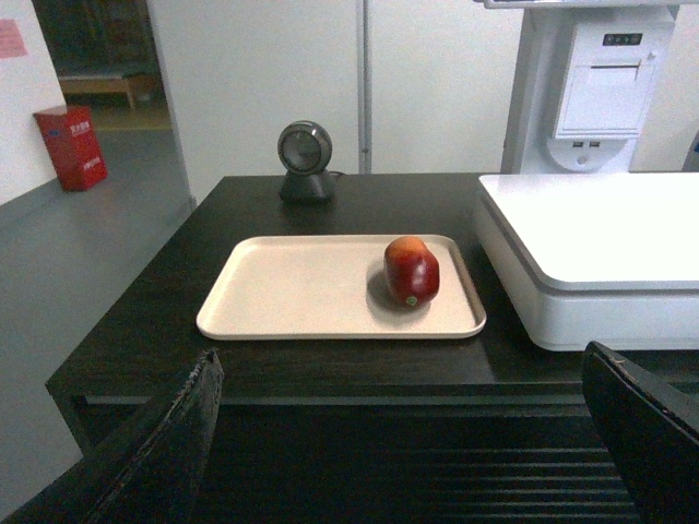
1. Which edge should a side-to-side scan start from, left or right, if the round black barcode scanner is meant to come ahead of the dark red mango?
left
2. With x increasing toward the image's left edge, which of the round black barcode scanner or the dark red mango has the larger x?
the round black barcode scanner
